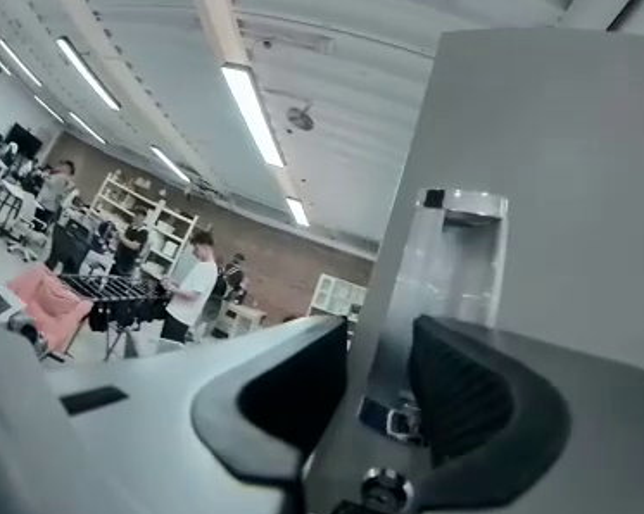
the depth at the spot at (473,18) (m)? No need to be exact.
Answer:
0.73
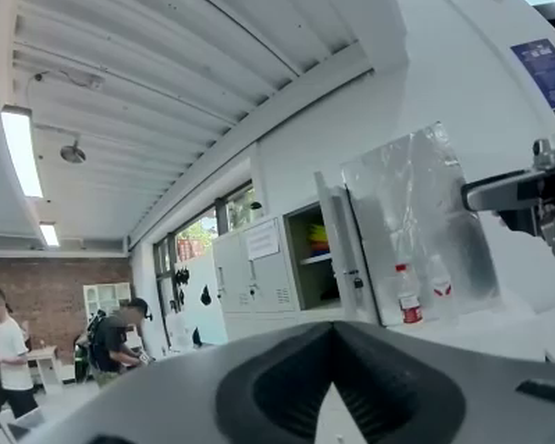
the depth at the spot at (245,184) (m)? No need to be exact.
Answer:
2.34
